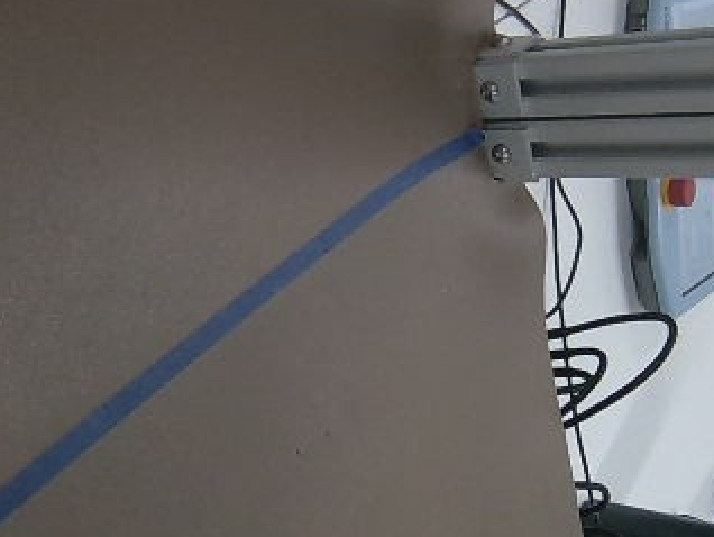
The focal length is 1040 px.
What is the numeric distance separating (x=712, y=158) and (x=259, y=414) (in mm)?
234

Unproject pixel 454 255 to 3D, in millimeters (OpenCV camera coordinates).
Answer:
(49, -6, 528)

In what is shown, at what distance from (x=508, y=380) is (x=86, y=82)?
318 mm

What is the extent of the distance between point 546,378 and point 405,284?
162mm

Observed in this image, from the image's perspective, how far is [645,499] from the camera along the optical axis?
3.380 feet

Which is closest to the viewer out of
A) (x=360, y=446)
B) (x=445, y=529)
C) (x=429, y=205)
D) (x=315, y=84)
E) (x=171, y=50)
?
(x=171, y=50)

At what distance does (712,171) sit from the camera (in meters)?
0.482

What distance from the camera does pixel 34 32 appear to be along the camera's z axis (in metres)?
0.329

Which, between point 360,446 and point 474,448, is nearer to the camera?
point 360,446

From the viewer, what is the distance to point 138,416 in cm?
36.9

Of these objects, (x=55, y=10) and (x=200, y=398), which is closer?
(x=55, y=10)

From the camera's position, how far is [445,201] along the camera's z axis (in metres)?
0.519

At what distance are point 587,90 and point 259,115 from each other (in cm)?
16.9

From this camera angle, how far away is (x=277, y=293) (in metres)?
0.425

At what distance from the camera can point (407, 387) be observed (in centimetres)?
50.4

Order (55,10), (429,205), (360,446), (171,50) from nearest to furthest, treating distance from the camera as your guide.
(55,10), (171,50), (360,446), (429,205)

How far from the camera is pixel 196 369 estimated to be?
391 millimetres

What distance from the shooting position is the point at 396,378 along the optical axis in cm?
49.5

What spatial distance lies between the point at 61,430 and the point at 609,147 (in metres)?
0.293

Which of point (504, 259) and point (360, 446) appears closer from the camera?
point (360, 446)

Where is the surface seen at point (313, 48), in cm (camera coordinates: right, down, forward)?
(-1.8, -8.9, 43.4)

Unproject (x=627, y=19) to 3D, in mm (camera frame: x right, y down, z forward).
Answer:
(229, -210, 914)

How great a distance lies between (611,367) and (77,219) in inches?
27.10
